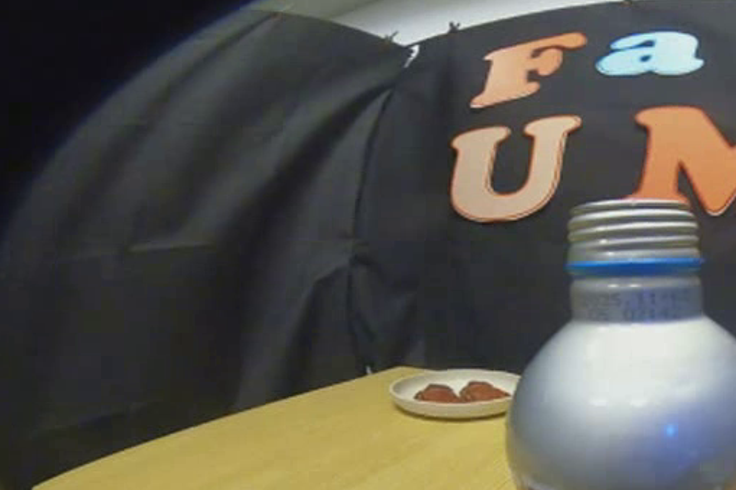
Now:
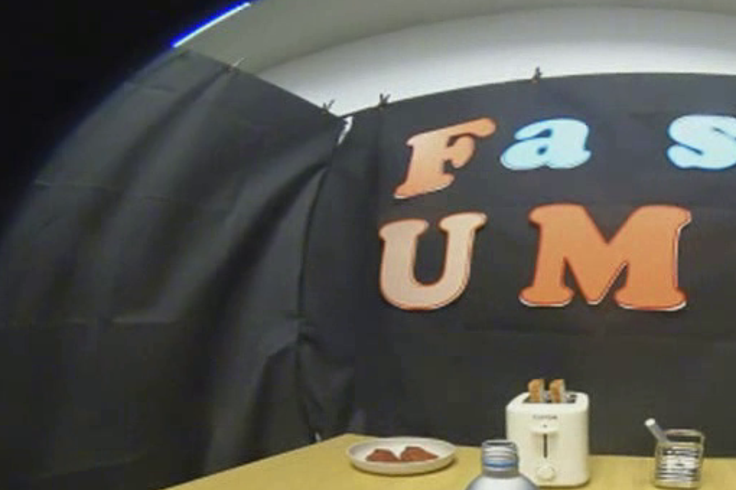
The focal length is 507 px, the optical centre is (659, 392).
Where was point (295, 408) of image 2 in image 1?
[344, 339]
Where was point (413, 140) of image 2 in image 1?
[491, 55]
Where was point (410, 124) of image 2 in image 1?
[486, 45]
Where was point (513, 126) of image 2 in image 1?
[607, 38]
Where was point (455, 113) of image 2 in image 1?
[537, 31]
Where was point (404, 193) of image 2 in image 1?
[482, 103]
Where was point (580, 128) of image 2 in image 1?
[688, 40]
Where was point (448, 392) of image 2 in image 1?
[528, 320]
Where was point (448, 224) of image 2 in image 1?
[534, 128]
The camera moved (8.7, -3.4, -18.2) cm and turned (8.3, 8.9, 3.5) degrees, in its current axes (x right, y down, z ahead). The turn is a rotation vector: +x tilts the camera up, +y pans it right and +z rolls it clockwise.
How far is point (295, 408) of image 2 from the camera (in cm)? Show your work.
Same point in image 1: (344, 339)
Lens distortion: too large to triangulate
Depth ~ 107.9 cm
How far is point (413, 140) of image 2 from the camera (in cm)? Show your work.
Same point in image 1: (491, 55)
Lens distortion: too large to triangulate
Depth ~ 101.0 cm
